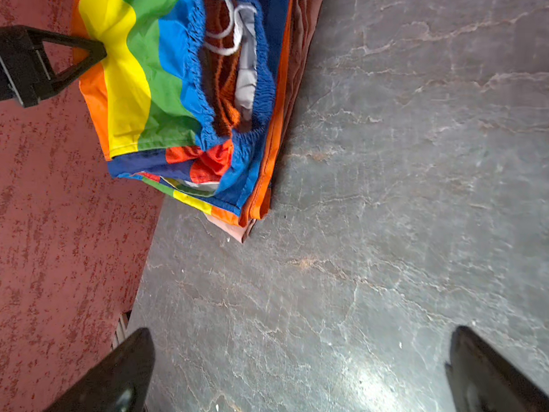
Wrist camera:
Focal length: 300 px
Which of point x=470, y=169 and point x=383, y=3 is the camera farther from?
point x=383, y=3

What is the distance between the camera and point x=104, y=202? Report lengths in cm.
about 60.6 cm

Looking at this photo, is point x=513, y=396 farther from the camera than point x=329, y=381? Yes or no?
no

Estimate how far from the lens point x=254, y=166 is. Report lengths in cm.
about 31.9 cm

